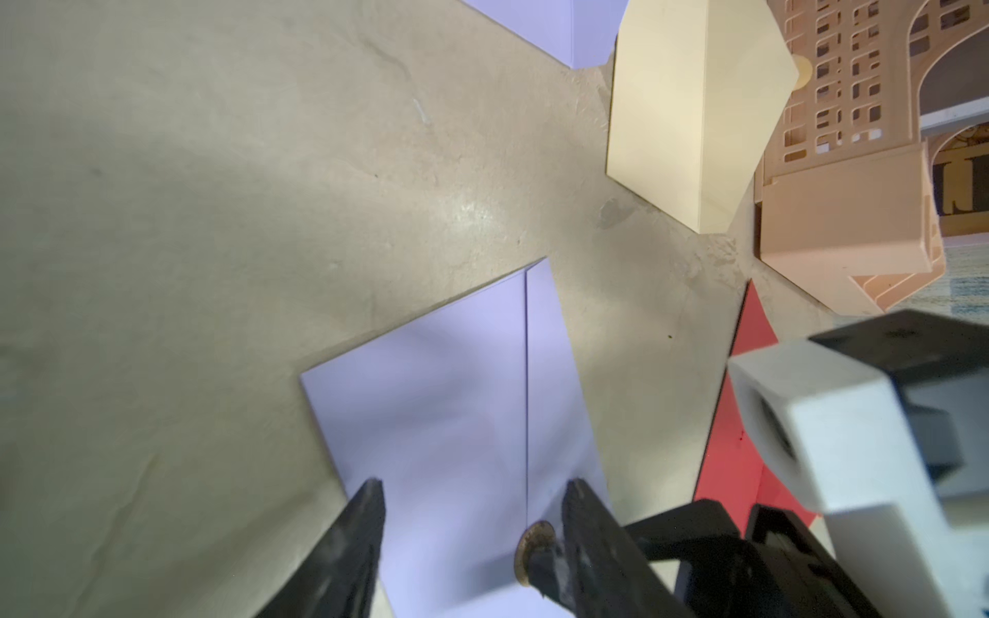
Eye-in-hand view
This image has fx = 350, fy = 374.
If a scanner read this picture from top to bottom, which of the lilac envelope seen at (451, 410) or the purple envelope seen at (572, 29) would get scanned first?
The purple envelope
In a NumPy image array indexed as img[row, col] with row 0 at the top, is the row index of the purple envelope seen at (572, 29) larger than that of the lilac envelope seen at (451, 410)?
No
